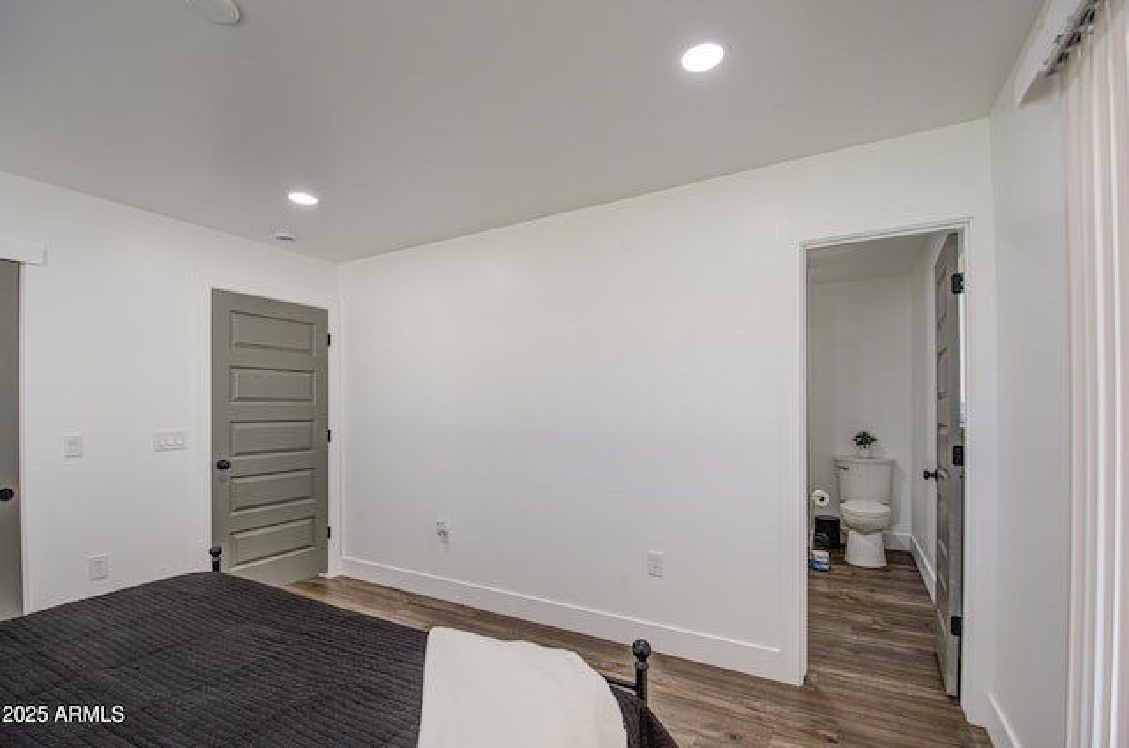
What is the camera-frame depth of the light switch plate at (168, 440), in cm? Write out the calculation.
Opposite edges: (153, 441), (187, 439)
Actual span parallel to the image plane ~ 21.0 cm
Span in the image = sqrt((187 - 153)**2 + (441 - 439)**2) = 34 px
Focal length ~ 510 px
Depth = focal length * actual span / span in the image = 510 * 21.0 / 34 = 315.0 cm
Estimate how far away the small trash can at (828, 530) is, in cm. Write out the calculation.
Opposite edges: (828, 514), (828, 550)
Actual span parallel to the image plane ~ 31.4 cm
Span in the image = 550 - 514 = 36 px
Depth = focal length * actual span / span in the image = 510 * 31.4 / 36 = 444.8 cm
